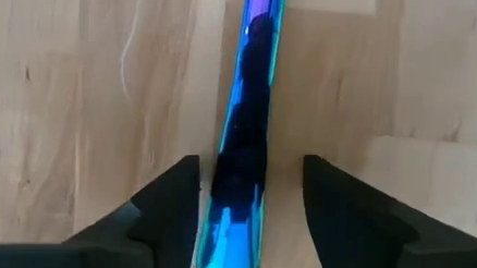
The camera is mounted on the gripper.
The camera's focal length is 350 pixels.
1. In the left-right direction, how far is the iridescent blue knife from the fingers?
Left 0.007 m.
